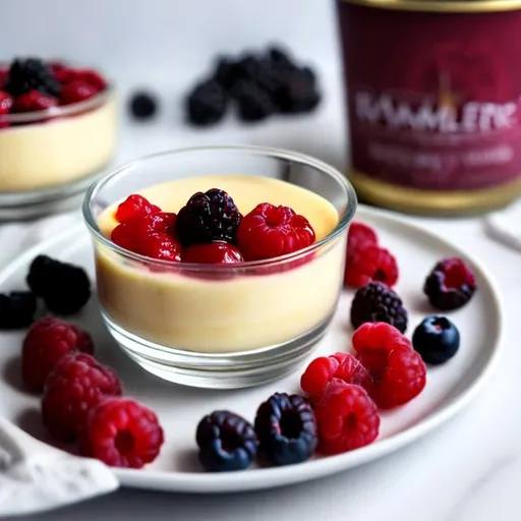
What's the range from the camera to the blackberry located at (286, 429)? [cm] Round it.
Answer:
40 cm
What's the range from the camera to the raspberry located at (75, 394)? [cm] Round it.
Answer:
40 cm
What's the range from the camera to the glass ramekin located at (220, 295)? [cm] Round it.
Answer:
41 cm
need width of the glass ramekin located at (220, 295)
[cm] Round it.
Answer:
8 cm
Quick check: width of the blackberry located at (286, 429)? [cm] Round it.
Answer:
2 cm
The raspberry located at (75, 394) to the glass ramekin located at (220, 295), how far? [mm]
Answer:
52 mm
